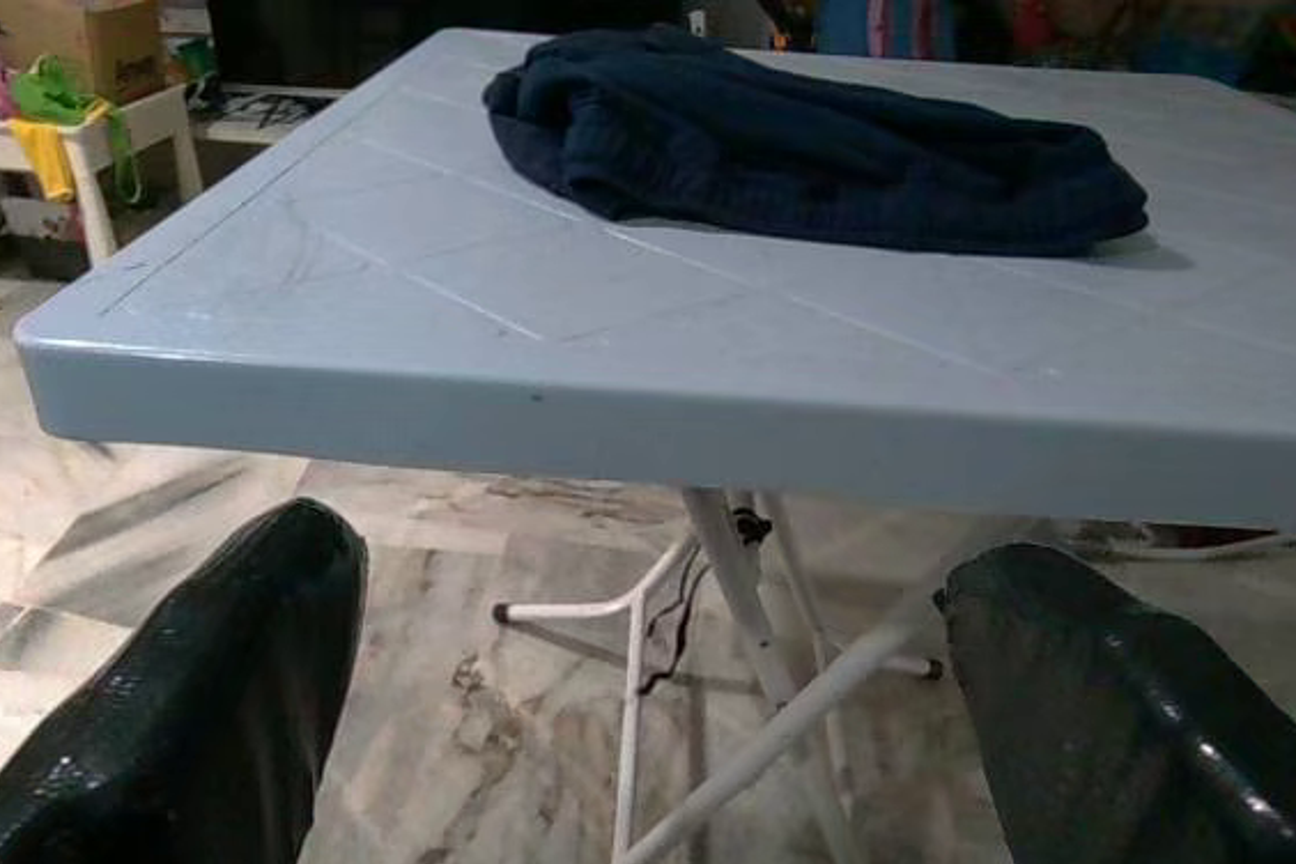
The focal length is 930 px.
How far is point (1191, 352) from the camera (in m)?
0.382
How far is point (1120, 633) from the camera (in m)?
0.077
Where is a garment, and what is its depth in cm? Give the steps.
Location: (642, 125)
Opposite edges: (491, 108), (1126, 173)
Size in the image = √((1126 − 491)² + (173 − 108)²) = 638 px
Actual size ≈ 34.3 cm
Depth = focal length × actual size / size in the image = 930 × 34.3 / 638 = 50.0 cm
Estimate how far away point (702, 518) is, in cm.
63.4
